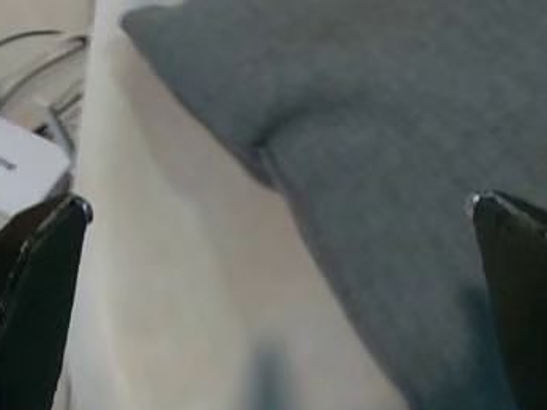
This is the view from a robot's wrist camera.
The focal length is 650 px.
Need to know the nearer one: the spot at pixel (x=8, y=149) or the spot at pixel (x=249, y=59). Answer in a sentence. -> Of the spot at pixel (x=8, y=149) and the spot at pixel (x=249, y=59), the one in front from the camera's view is the spot at pixel (x=249, y=59).
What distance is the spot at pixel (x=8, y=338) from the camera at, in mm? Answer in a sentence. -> The camera is separated from the spot at pixel (x=8, y=338) by 77 millimetres.
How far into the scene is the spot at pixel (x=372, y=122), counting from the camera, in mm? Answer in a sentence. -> Along the camera's viewing axis, the spot at pixel (x=372, y=122) is 211 millimetres out.
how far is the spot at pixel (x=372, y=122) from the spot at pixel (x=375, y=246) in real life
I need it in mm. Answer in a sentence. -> Taking depth into account, the spot at pixel (x=375, y=246) and the spot at pixel (x=372, y=122) are 41 millimetres apart.
